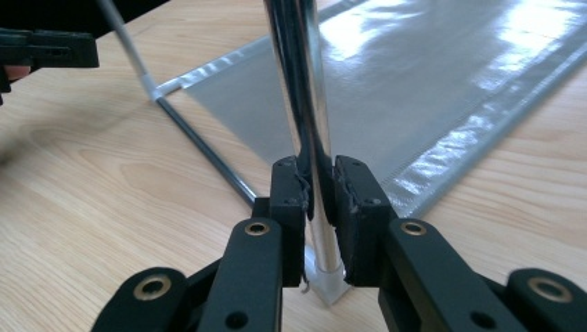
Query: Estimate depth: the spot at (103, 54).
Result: About 17.2 in.
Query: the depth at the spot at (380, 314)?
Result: 5.1 in from the camera.
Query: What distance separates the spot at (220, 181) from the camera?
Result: About 8.1 in from the camera.
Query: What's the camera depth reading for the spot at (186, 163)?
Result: I'd say 8.9 in.
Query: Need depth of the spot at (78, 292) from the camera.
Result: 6.5 in, roughly.
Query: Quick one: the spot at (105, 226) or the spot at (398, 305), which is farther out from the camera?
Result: I think the spot at (105, 226).
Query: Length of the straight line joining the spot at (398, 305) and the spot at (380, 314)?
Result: Roughly 2.7 in.
